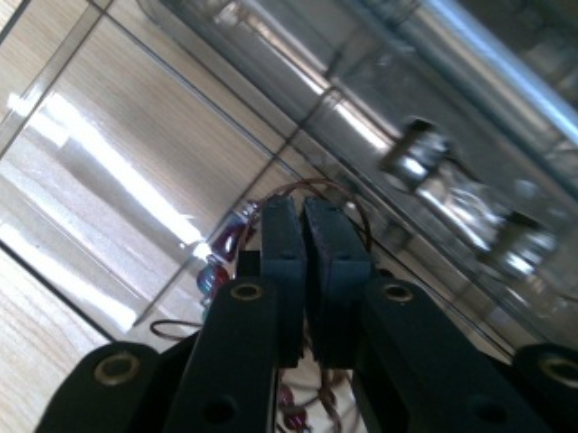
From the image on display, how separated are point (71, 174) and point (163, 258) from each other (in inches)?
2.02

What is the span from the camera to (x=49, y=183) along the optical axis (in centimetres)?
15.5

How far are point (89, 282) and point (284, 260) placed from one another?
0.115 meters

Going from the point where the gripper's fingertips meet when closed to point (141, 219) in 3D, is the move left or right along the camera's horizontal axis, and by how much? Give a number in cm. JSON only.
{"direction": "left", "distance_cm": 6.2}

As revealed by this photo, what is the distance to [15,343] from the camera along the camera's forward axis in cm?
15.5

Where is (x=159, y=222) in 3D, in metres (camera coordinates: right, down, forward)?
(-0.053, 0.003, 0.158)

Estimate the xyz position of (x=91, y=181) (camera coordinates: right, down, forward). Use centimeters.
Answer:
(-8.1, -1.4, 15.6)

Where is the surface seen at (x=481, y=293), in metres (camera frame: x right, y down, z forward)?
(0.079, 0.032, 0.167)

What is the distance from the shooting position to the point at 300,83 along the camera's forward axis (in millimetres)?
159

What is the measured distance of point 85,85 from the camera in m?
0.155

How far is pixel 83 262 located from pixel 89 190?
3.0 cm

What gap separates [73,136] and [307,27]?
0.345ft

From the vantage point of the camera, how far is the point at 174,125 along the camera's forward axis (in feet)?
0.516

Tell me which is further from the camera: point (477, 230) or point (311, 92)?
point (311, 92)

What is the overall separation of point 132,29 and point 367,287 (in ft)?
0.470

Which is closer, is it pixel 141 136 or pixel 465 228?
pixel 465 228

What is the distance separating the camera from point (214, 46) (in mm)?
157

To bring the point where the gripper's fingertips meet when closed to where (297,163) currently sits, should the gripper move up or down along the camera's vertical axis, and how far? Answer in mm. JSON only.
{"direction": "up", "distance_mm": 28}

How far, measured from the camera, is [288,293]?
0.078 meters

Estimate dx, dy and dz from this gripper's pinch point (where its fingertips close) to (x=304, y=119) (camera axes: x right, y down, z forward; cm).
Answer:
(0.4, -4.6, 4.7)

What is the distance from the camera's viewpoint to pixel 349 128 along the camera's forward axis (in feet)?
0.529

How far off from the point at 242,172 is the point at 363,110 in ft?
0.180

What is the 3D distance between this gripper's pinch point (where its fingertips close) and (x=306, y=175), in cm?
5.4

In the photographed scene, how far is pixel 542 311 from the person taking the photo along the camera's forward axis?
0.168 metres

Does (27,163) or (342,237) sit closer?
(342,237)
